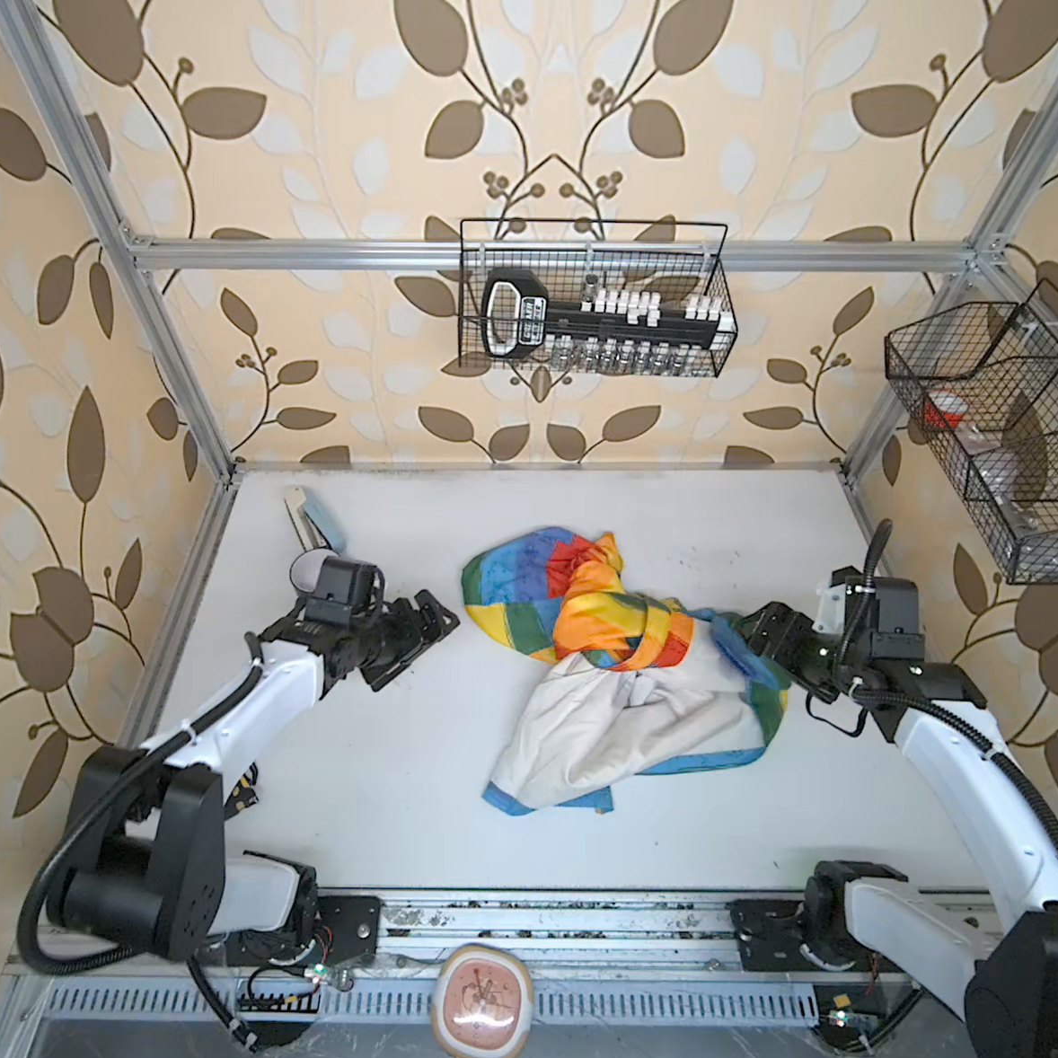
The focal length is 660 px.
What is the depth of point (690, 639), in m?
0.902
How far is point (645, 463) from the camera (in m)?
1.257
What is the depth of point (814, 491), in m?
1.210
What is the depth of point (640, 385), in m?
1.135
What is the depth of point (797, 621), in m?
0.748
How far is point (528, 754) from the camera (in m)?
0.845
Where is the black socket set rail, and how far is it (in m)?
(603, 330), 0.850 m
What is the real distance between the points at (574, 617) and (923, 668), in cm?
42.8
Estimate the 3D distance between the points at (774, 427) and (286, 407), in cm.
88.0
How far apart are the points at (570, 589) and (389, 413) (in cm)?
45.7
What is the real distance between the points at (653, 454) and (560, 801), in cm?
67.6
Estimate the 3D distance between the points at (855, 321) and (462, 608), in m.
0.762
